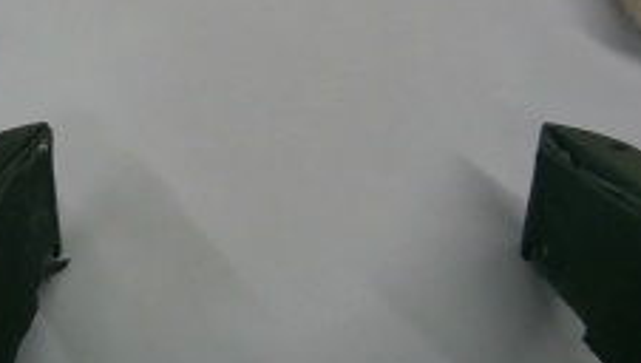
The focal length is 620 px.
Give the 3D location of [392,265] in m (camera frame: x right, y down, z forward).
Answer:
(0.012, 0.014, 0.107)

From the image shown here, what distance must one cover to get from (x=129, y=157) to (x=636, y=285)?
0.079 metres

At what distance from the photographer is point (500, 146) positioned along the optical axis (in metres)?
0.118

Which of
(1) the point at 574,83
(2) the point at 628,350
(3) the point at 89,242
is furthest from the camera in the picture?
(1) the point at 574,83

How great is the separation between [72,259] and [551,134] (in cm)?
7.7

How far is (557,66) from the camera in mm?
127

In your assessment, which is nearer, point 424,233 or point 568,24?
point 424,233

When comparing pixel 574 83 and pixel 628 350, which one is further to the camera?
pixel 574 83

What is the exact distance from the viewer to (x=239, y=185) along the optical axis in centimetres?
10.9

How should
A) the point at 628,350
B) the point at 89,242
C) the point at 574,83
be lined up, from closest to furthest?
the point at 628,350, the point at 89,242, the point at 574,83

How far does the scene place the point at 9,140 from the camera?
7.8cm

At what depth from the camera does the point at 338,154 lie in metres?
0.114

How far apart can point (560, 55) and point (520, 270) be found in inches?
1.83

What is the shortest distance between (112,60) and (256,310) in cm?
5.6

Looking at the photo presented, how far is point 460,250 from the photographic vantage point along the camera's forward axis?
0.359ft

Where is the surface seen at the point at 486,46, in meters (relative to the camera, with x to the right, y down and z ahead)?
(0.033, -0.027, 0.127)

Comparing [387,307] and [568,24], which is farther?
[568,24]

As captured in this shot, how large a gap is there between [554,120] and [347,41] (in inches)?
1.64

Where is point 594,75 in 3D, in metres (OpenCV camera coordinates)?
(0.053, -0.021, 0.127)

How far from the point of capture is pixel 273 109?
0.116 meters

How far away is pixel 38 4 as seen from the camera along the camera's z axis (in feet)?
0.394

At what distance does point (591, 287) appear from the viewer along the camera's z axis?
0.082 m
